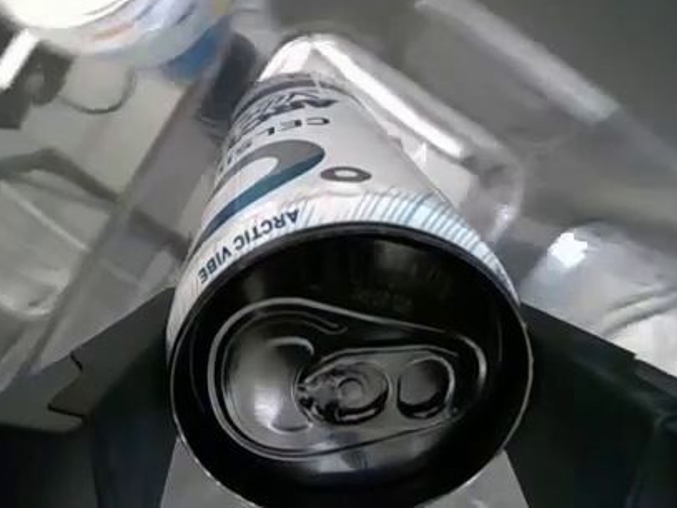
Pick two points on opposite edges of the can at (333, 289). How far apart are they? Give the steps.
Real size ≈ 4.9 cm
Edge pixels: (177, 289), (513, 289)
Apparent size = 513 − 177 = 336 px
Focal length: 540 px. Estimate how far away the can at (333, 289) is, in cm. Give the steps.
Distance from the camera = focal length × real size ÷ apparent size = 540 × 4.9 ÷ 336 = 7.9 cm
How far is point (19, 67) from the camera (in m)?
0.27
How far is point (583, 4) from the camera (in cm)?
26.4
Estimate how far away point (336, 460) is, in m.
0.08
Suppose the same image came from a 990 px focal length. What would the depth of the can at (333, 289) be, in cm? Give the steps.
Distance from the camera = focal length × real size ÷ apparent size = 990 × 4.9 ÷ 336 = 14.4 cm
